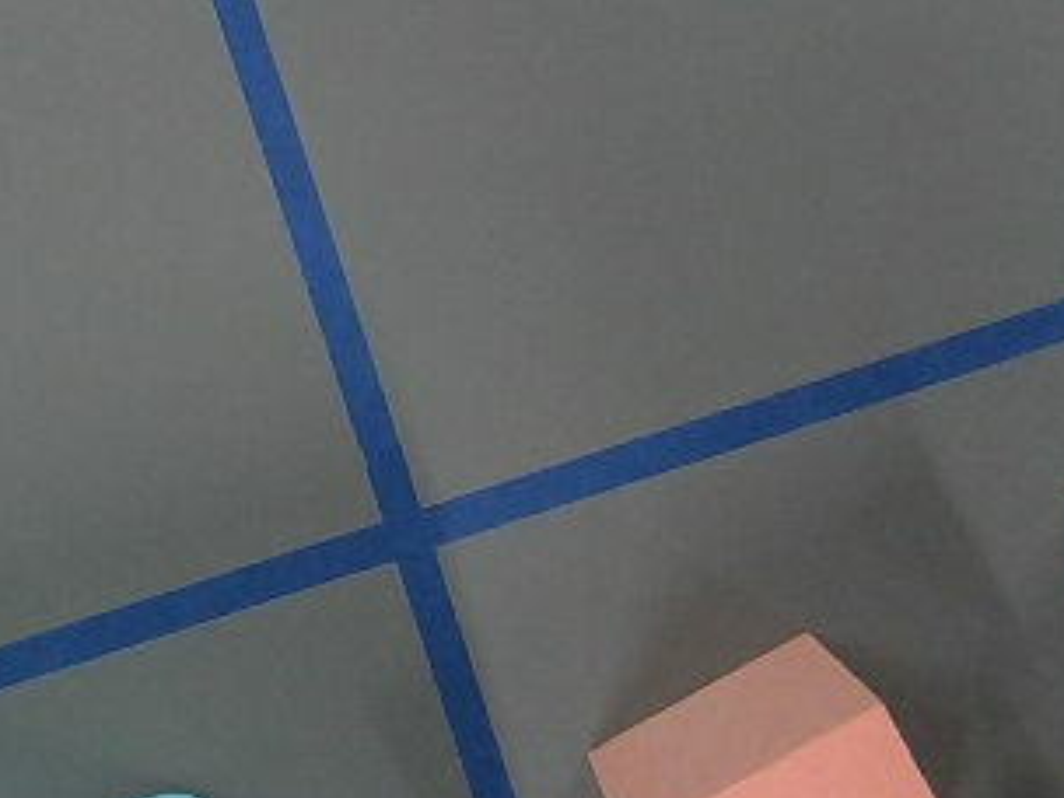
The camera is 40 cm above the work surface.
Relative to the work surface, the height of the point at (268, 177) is 0 cm.
